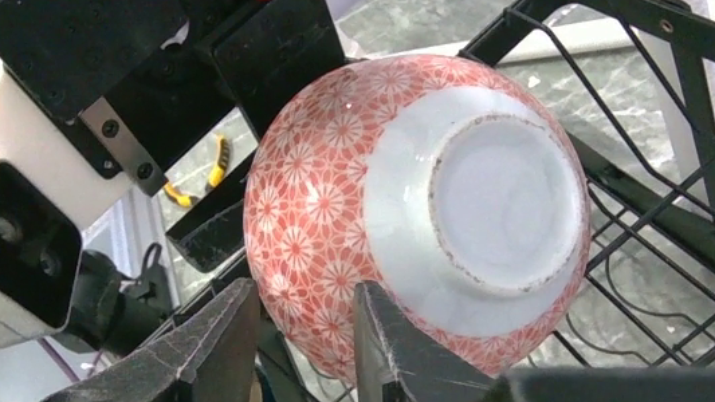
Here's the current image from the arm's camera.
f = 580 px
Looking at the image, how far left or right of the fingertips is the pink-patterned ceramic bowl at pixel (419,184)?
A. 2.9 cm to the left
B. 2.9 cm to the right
B
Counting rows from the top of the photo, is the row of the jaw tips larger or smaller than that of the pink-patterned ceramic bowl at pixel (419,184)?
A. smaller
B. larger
B
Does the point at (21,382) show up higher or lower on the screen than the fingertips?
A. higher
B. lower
B
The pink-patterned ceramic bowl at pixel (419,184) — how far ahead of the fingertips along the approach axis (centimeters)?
2.0 cm.
